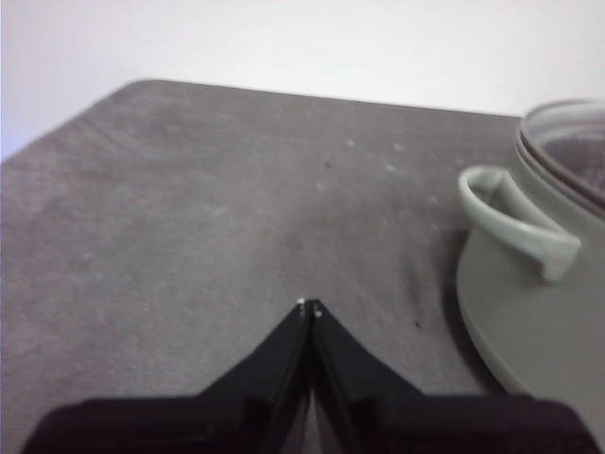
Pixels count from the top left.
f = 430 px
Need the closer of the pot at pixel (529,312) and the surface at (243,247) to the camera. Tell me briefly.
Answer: The pot at pixel (529,312), I think.
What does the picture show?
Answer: A dark gripper faces a mottled grey surface with a pale grey-green, pot-like container on the right.
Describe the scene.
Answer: A dark grey, slightly mottled surface fills most of the view, with a pale background behind it. On the right, partly out of frame, is a pale grey-green pot-like container with a side handle and what looks like a clear lid. The dark, blurry gripper is at the bottom, with its tips pointing into the scene.
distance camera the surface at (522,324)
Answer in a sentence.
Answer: The depth is 0.216 meters.
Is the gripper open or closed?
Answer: The gripper looks closed, with its tips together.
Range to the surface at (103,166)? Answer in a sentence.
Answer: It's roughly 0.457 meters from the lens.
